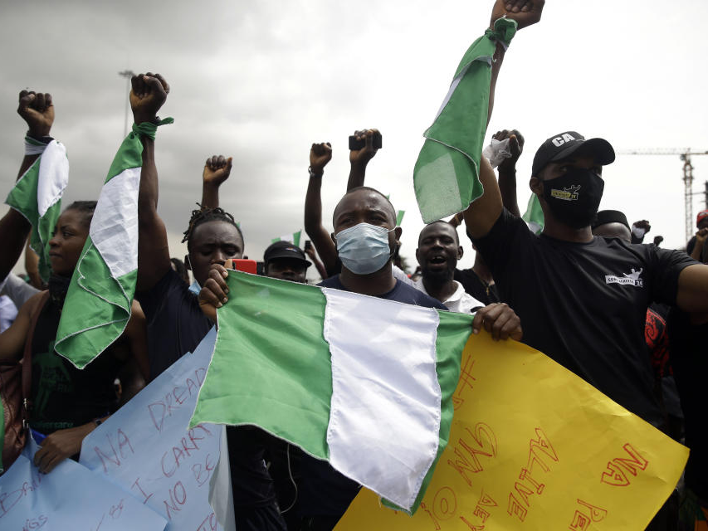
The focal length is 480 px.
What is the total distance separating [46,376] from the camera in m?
2.63

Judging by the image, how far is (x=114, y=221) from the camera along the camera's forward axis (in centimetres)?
248

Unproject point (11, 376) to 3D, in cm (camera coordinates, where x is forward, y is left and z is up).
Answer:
(267, 188, -61)

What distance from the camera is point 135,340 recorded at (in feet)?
9.05

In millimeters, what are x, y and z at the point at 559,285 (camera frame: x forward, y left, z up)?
(2240, -963, -95)

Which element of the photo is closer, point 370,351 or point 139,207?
point 370,351

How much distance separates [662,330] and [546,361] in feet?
4.90

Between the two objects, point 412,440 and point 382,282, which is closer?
point 412,440

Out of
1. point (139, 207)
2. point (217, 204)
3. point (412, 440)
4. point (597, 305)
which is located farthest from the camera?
point (217, 204)

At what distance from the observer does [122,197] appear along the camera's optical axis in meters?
2.52

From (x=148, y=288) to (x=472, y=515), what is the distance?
1960 mm

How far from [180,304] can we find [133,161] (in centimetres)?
81

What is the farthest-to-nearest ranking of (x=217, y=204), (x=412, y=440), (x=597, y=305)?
(x=217, y=204)
(x=597, y=305)
(x=412, y=440)

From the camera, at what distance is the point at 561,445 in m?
2.00

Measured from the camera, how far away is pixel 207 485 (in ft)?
7.00

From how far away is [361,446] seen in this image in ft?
5.68

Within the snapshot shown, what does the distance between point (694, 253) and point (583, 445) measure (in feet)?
15.7

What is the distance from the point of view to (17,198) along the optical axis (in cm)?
302

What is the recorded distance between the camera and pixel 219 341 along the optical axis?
193cm

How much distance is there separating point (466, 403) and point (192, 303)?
154 cm

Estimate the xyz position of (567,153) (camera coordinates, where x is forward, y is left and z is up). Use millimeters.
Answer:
(2379, -1060, 559)

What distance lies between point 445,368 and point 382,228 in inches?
41.4

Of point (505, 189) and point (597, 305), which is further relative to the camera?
point (505, 189)
